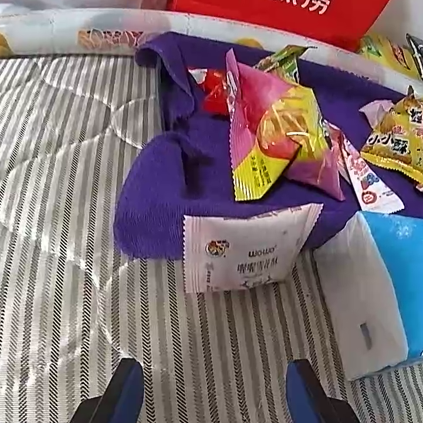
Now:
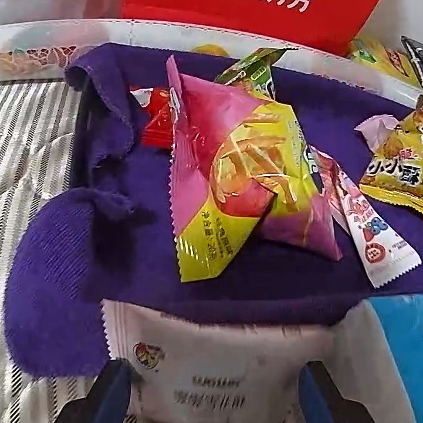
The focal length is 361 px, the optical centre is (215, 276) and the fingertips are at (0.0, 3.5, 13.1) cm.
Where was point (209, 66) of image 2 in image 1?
[250, 56]
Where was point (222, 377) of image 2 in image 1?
[265, 248]
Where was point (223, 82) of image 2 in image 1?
[263, 69]
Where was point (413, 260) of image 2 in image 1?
[398, 205]
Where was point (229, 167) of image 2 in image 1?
[270, 126]
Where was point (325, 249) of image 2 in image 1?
[333, 190]
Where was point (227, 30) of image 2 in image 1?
[258, 26]
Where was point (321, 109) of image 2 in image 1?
[334, 94]
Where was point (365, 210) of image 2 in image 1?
[362, 168]
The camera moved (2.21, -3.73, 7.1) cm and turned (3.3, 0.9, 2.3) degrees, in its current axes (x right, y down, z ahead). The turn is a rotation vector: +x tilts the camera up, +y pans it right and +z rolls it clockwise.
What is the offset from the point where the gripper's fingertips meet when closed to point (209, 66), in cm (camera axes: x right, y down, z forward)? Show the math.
Match in image 1: (250, 56)
Lens distortion: too large to triangulate
Estimated depth ≈ 23.2 cm
Right of the camera ≈ -0.4 cm
Down from the camera ≈ -15.3 cm
From the fingertips = (right, down, depth) - fingertips = (-0.4, -15.3, 23.2) - (0.0, 3.5, 13.1) = (-0.4, -18.8, 10.1) cm
Is that point where the fingertips would close? no
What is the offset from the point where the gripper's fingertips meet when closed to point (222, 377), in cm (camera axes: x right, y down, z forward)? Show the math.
Match in image 1: (265, 248)
Lens distortion: small
Without the rotation = (265, 248) rotated by (-3.3, -0.9, -2.3) degrees = (258, 267)
Parallax in y = 267 - 377 = -110 px
Pixels from centre = 267 - 276 = -9 px
Depth = (focal length * move down - pixels from centre * move ahead) / parallax = (361 * (-3.73) - (-9) * 7.1) / (-110) = (-1346.53 - (-63.9)) / (-110) = -1282.63 / (-110) = 11.7 cm
Right of the camera = (x - centre x) * depth / focal length = (222 - 215) * 11.7 / 361 = 0.2 cm
Down from the camera = (y - centre y) * depth / focal length = (377 - 276) * 11.7 / 361 = 3.3 cm
From the fingertips = (right, down, depth) - fingertips = (0.2, 3.3, 11.7) - (0.0, 3.5, 13.1) = (0.2, -0.2, -1.4) cm
Is that point where the fingertips would close? yes
